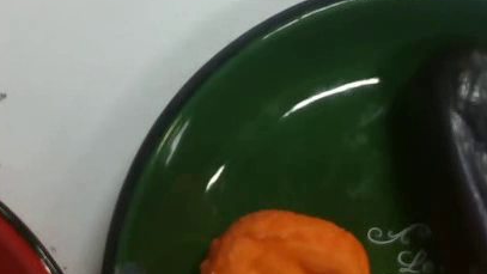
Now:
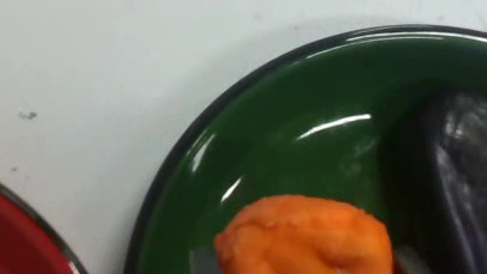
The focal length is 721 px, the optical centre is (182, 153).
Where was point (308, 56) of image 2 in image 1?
[300, 17]
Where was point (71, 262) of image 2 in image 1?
[43, 260]
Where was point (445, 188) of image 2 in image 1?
[462, 158]
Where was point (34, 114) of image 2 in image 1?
[4, 95]
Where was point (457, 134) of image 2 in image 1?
[474, 97]
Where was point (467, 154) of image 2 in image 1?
[485, 119]
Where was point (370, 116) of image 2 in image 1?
[376, 80]
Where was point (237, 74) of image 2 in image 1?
[226, 42]
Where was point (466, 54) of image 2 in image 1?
[480, 6]
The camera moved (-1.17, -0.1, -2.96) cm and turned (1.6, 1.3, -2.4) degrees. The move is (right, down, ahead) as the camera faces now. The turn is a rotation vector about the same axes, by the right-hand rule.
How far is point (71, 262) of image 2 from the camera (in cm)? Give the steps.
Same point in image 1: (43, 260)
Lens distortion: small
With the camera's turn undone = (43, 260) rotated by (-1.6, -1.3, 2.4) degrees = (20, 275)
Disparity in x = 20 - 71 = -51 px
Pixels from centre = 20 - 182 = -162 px
Depth = (focal length * move right - pixels from centre * move ahead) / disparity = (721 * (-1.17) - (-162) * (-2.96)) / (-51) = (-843.57 - 479.52) / (-51) = -1323.09 / (-51) = 25.9 cm
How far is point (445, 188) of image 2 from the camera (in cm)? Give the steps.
Same point in image 1: (462, 158)
Lens distortion: small
With the camera's turn undone = (462, 158) rotated by (-1.6, -1.3, 2.4) degrees = (443, 189)
Disparity in x = 443 - 445 = -2 px, too small to triangulate
Estimated depth ~ 27.1 cm
